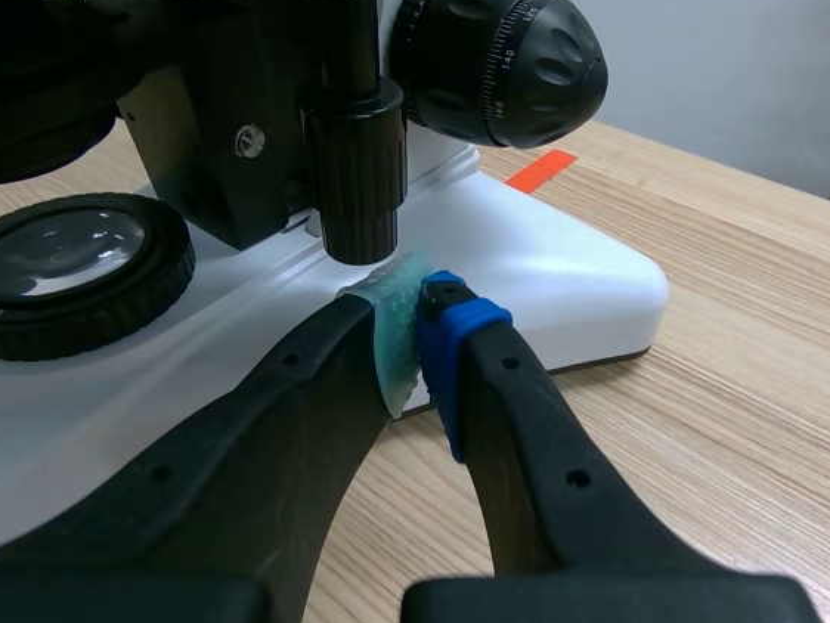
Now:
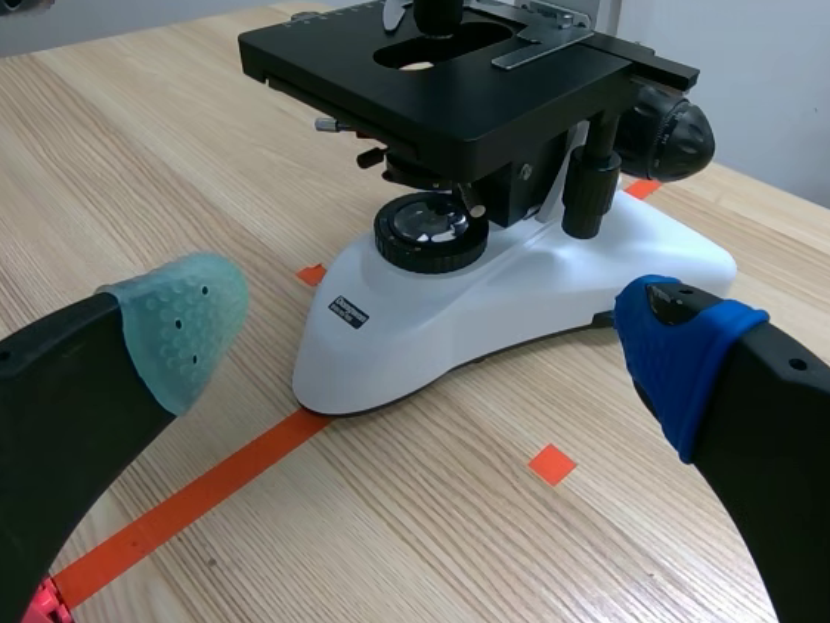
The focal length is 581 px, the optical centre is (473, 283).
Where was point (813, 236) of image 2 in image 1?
[774, 226]
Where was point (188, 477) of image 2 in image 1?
out of view
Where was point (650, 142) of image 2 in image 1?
[483, 69]
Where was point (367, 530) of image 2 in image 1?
out of view
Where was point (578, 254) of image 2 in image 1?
hidden
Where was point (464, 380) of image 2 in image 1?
hidden
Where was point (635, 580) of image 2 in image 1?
out of view
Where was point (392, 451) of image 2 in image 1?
out of view
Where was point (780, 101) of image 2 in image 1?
[714, 76]
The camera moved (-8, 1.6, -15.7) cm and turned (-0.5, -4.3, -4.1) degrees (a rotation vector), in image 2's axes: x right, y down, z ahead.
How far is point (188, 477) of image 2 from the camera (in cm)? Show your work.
Match in image 1: out of view, so can't triangulate
Depth ≈ 29.5 cm
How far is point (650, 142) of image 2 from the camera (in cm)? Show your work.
Match in image 1: (483, 69)
Lens distortion: small
Corrected for the turn = (483, 69) rotated by (0.5, 4.3, 4.1) degrees = (542, 65)
Disparity in x = 542 - 650 = -108 px
Pixels from centre = 542 - 473 = 69 px
Depth = (focal length * move right - pixels from centre * move ahead) / disparity = (581 * (-8) - 69 * (-15.7)) / (-108) = (-4648 - (-1083.3)) / (-108) = -3564.7 / (-108) = 33.0 cm
